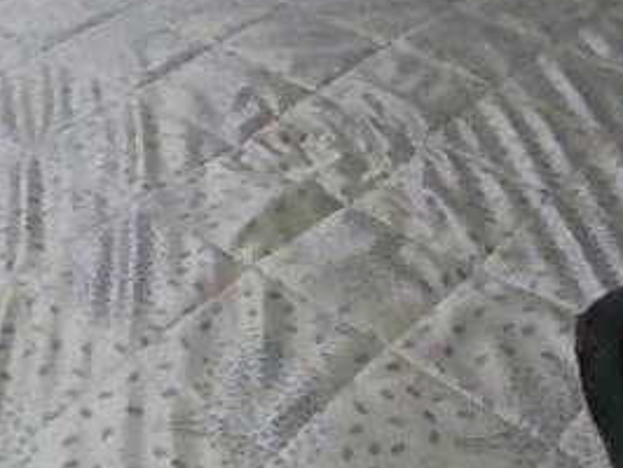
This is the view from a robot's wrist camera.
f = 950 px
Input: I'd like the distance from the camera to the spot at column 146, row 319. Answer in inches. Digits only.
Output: 21
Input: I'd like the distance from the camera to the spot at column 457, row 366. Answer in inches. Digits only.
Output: 21
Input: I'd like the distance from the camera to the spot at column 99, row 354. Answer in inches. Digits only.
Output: 20
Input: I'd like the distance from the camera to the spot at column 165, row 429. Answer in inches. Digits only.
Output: 18
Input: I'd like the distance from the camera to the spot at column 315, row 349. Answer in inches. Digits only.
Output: 20
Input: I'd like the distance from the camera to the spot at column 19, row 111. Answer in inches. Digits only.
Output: 26
